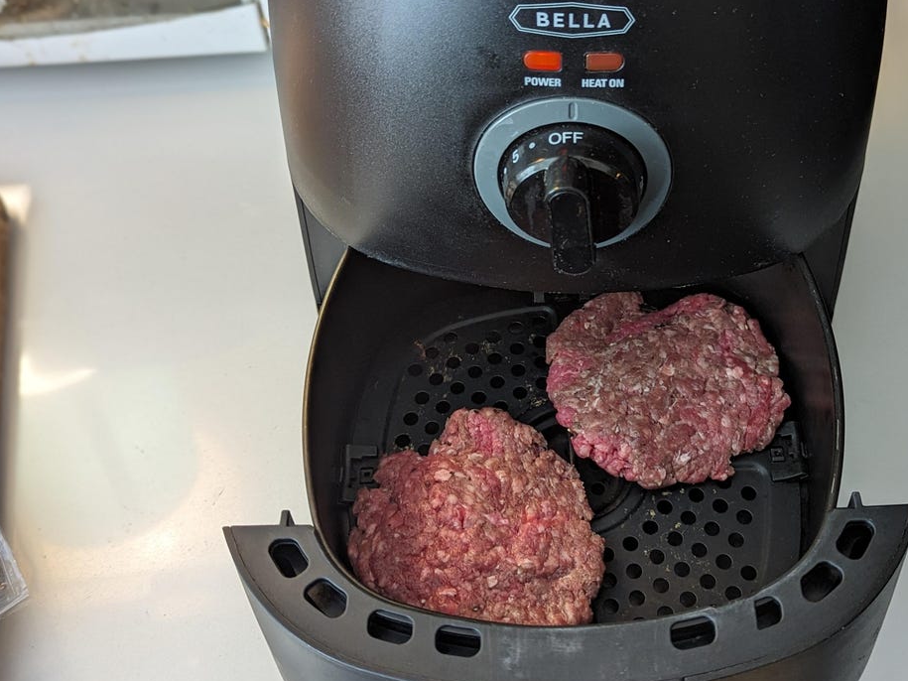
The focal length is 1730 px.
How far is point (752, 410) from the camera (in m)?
0.663
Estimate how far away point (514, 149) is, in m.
0.556
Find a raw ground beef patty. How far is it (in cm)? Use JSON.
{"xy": [479, 527], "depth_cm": 63.8}
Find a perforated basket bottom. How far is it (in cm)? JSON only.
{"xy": [624, 512], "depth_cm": 65.6}
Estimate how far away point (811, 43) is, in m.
0.558
